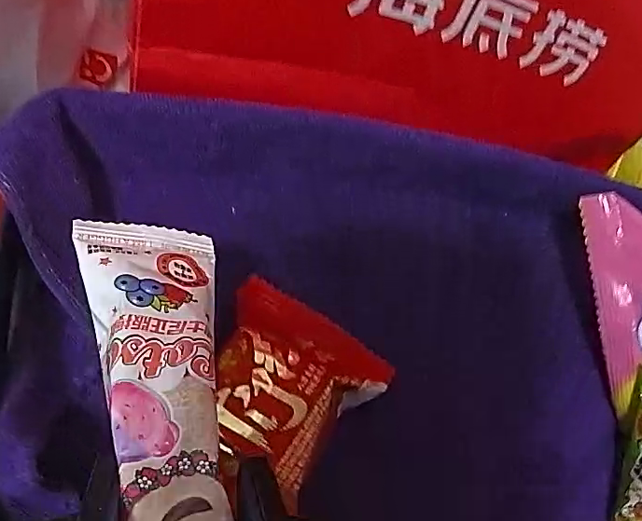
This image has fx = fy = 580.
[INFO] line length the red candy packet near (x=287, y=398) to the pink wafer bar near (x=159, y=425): 5.2 centimeters
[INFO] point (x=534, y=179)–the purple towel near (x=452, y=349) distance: 8.5 centimeters
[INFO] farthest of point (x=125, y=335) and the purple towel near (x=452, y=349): the purple towel near (x=452, y=349)
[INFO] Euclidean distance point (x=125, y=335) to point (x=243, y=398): 4.4 centimeters
